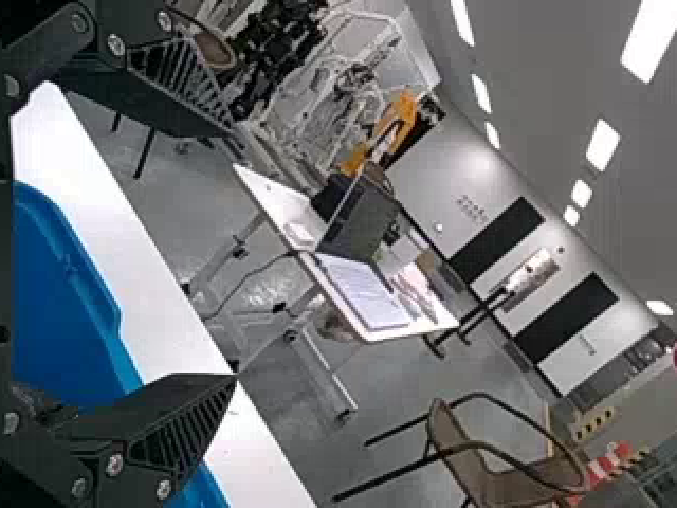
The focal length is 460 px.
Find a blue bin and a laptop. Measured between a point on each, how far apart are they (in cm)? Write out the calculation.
Blue bin: at (72, 360), depth: about 28.2 cm
Laptop: at (367, 210), depth: about 125.9 cm
Gap in the image plane: about 21.4 cm
Depth gap = 125.9 - 28.2 = 97.7 cm
Total distance = sqrt(gap in the image plane^2 + depth gap^2) = sqrt(21.4^2 + 97.7^2) = 100.0 cm
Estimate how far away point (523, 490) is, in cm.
166.4
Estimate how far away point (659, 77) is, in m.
3.259
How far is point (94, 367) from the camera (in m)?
0.279
